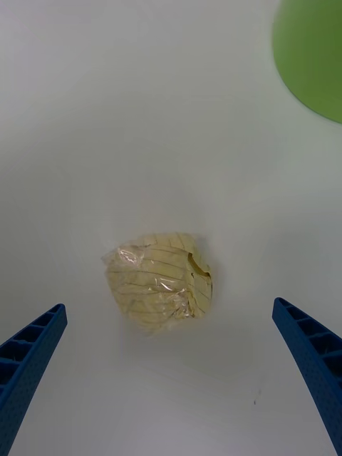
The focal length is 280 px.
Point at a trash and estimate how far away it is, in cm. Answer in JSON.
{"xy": [159, 283], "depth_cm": 15.8}
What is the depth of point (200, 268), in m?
0.170
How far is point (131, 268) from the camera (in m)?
0.165
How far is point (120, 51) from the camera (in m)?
0.238
